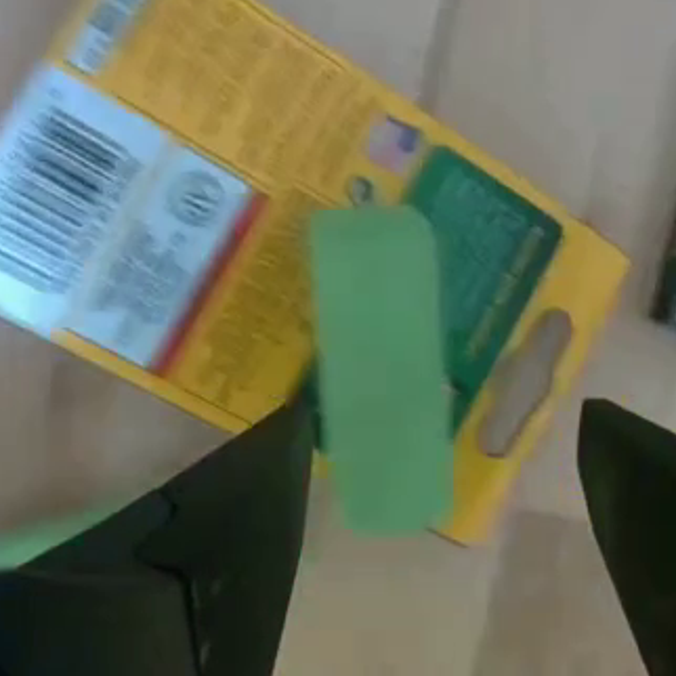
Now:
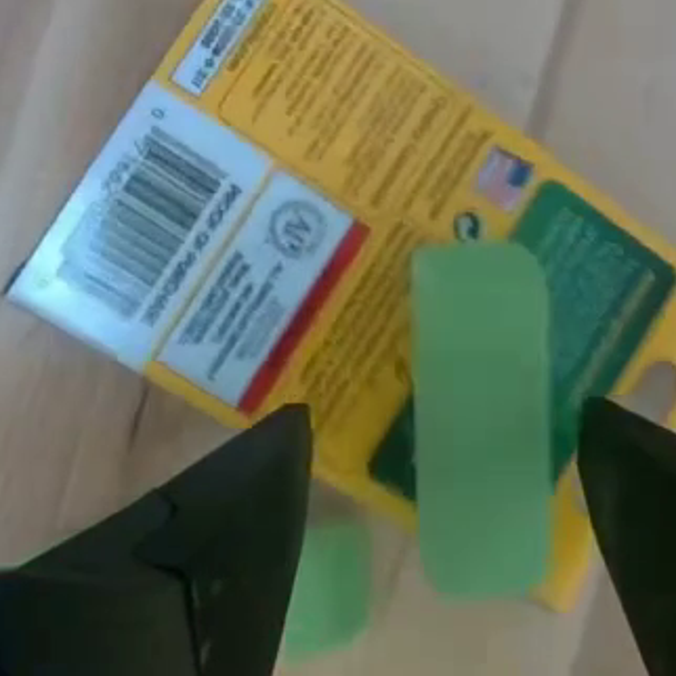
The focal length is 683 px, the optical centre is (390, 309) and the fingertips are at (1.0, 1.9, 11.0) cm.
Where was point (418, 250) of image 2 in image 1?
[315, 216]
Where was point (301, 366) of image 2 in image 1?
[207, 328]
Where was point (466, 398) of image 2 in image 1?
[366, 351]
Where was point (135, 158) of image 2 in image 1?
[35, 137]
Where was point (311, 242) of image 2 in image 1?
[211, 211]
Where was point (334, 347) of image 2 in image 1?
[238, 309]
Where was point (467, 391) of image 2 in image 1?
[366, 344]
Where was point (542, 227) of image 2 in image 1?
[433, 190]
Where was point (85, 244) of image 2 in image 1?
out of view
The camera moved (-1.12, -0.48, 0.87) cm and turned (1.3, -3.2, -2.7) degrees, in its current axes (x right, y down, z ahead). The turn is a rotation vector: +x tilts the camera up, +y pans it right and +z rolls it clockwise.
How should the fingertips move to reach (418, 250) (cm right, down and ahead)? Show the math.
Match in image 1: (315, 216)
Lens distortion: small
Without the rotation = (315, 216) rotated by (-1.3, 3.2, 2.7) degrees = (358, 230)
Shift in x = 358 − 418 = -60 px
Pixels from centre = 358 − 390 = -32 px
Depth = (focal length × move right − pixels from centre × move ahead) ÷ shift = (683 × (-1.12) − (-32) × 0.87) ÷ (-60) = (-764.96 − (-27.84)) ÷ (-60) = -737.12 ÷ (-60) = 12.3 cm
Right of the camera = (x − centre x) × depth ÷ focal length = (418 − 390) × 12.3 ÷ 683 = 0.5 cm
Down from the camera = (y − centre y) × depth ÷ focal length = (250 − 309) × 12.3 ÷ 683 = -1.1 cm
Offset = (right, down, depth) − fingertips = (0.5, -1.1, 12.3) − (1.0, 1.9, 11.0) = (-0.5, -3.0, 1.3) cm
Is that point where the fingertips would close? no
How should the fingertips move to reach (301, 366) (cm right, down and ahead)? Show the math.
Match in image 1: (207, 328)
Lens distortion: small
Without the rotation = (207, 328) rotated by (-1.3, 3.2, 2.7) degrees = (246, 336)
Shift in x = 246 − 301 = -55 px
Pixels from centre = 246 − 390 = -144 px
Depth = (focal length × move right − pixels from centre × move ahead) ÷ shift = (683 × (-1.12) − (-144) × 0.87) ÷ (-55) = (-764.96 − (-125.28)) ÷ (-55) = -639.68 ÷ (-55) = 11.6 cm
Right of the camera = (x − centre x) × depth ÷ focal length = (301 − 390) × 11.6 ÷ 683 = -1.5 cm
Down from the camera = (y − centre y) × depth ÷ focal length = (366 − 309) × 11.6 ÷ 683 = 1.0 cm
Offset = (right, down, depth) − fingertips = (-1.5, 1.0, 11.6) − (1.0, 1.9, 11.0) = (-2.5, -0.9, 0.6) cm
Is that point where the fingertips would close? maybe
